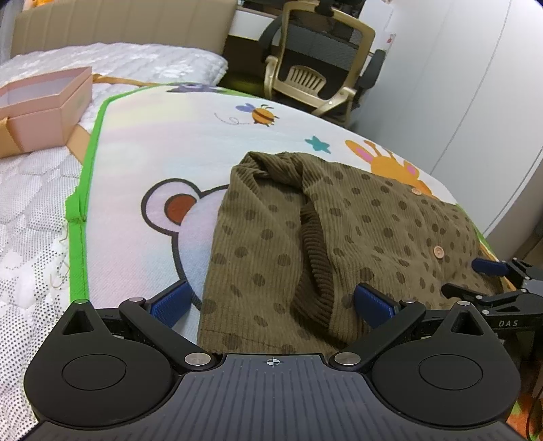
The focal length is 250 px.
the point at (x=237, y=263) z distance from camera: 16.7 centimeters
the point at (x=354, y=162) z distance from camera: 38.6 centimeters
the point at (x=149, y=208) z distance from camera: 18.5 centimeters
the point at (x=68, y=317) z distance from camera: 6.6 centimeters
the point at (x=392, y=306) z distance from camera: 9.9 centimeters
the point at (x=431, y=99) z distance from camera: 90.6 centimeters
